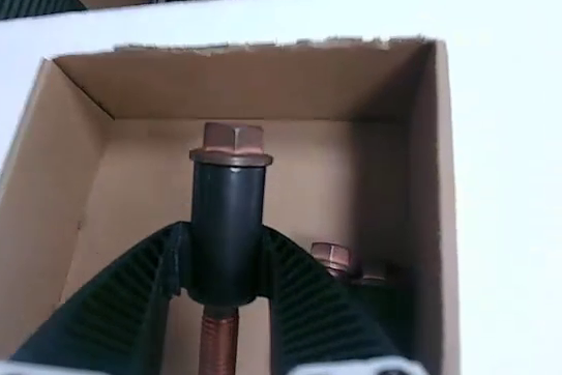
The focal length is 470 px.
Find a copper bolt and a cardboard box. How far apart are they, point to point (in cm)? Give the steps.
Copper bolt: at (332, 256), depth ≈ 16.5 cm
Cardboard box: at (353, 113), depth ≈ 20.7 cm
Difference across the image ≈ 5.8 cm
Depth difference = 20.7 − 16.5 = 4.2 cm
Total distance = √(difference across the image² + depth difference²) = √(5.8² + 4.2²) = 7.2 cm
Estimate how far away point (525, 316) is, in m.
0.16
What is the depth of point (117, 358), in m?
0.08
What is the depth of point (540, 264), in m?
0.17
